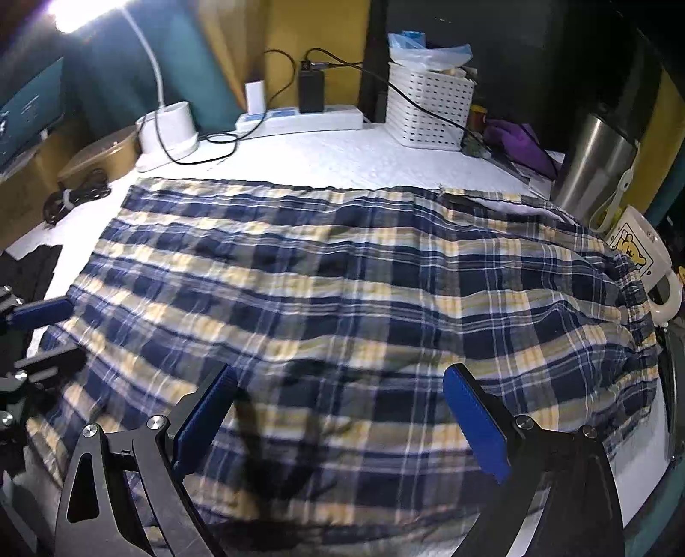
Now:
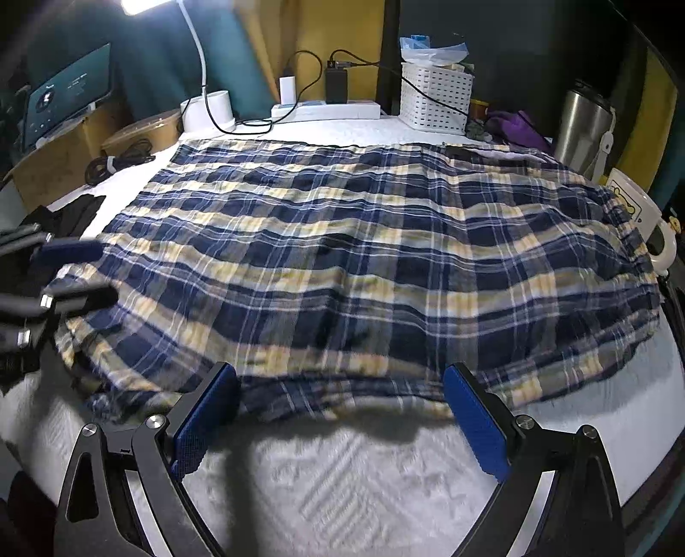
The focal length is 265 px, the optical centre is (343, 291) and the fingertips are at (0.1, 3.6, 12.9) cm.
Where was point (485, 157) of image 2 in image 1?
[491, 209]
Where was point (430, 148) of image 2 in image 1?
[424, 195]
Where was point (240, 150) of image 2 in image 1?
[195, 194]
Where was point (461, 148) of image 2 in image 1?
[462, 196]
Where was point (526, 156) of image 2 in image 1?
[540, 210]
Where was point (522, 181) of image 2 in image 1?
[534, 252]
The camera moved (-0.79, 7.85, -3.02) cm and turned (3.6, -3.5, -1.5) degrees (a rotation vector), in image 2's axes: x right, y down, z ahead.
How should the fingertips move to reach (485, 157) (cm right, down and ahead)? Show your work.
In image 1: (491, 209)
Lens distortion: too large to triangulate
Depth by eye ≈ 20.4 cm
Right of the camera ≈ 13.7 cm
Down from the camera ≈ -13.0 cm
Offset = (right, down, depth) − fingertips = (13.7, -13.0, 20.4) − (0.1, 3.6, 12.9) = (13.6, -16.6, 7.5) cm
Is that point where the fingertips would close? no
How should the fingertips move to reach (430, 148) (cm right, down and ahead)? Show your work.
In image 1: (424, 195)
Lens distortion: too large to triangulate
Depth by eye ≈ 22.5 cm
Right of the camera ≈ 8.7 cm
Down from the camera ≈ -14.2 cm
Offset = (right, down, depth) − fingertips = (8.7, -14.2, 22.5) − (0.1, 3.6, 12.9) = (8.6, -17.8, 9.6) cm
Is that point where the fingertips would close? no
